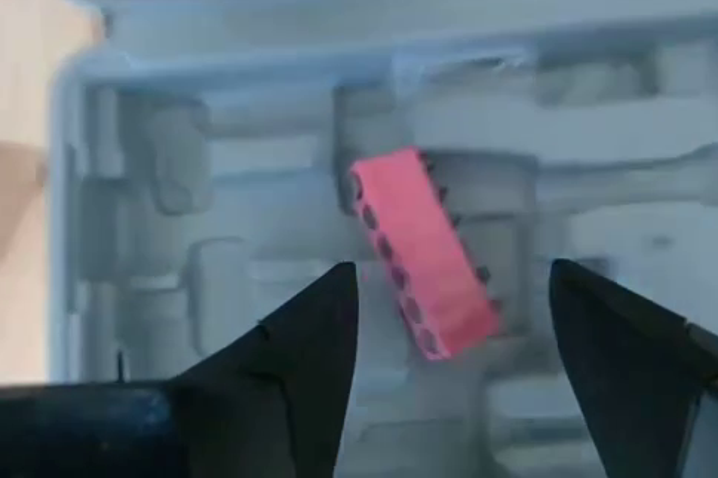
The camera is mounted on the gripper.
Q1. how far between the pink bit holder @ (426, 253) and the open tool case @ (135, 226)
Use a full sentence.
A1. The distance from the pink bit holder to the open tool case is 3.1 in.

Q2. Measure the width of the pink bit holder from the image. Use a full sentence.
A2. The pink bit holder has a width of 0.7 in.

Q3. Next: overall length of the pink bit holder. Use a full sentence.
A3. The length of the pink bit holder is about 1.9 in.

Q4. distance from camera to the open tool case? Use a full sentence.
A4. The scene depth at the open tool case is 5.0 in.

